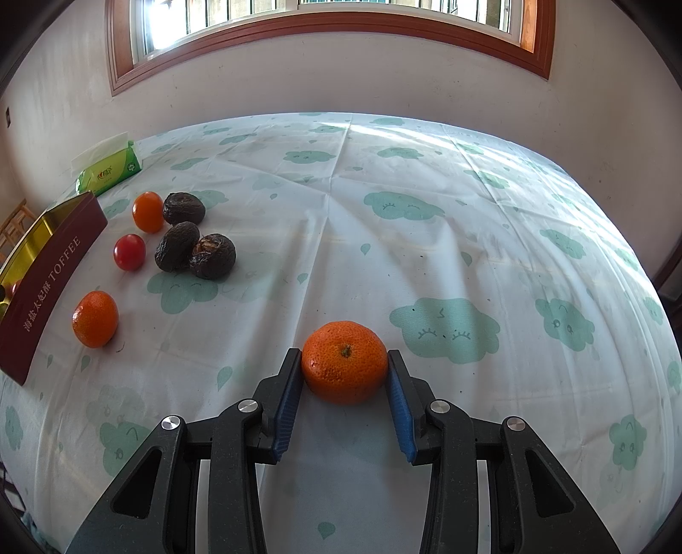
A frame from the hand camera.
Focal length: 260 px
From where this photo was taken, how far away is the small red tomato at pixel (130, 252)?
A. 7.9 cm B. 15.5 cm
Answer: B.
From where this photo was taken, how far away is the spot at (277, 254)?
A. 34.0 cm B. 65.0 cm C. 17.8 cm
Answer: C.
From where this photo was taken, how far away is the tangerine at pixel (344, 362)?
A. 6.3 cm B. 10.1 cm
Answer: B.
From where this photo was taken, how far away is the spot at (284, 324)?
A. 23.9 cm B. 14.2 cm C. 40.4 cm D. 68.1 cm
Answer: B.
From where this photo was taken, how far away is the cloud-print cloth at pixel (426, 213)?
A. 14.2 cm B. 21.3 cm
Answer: B.
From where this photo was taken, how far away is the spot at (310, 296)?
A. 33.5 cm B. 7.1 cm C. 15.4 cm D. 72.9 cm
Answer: C.
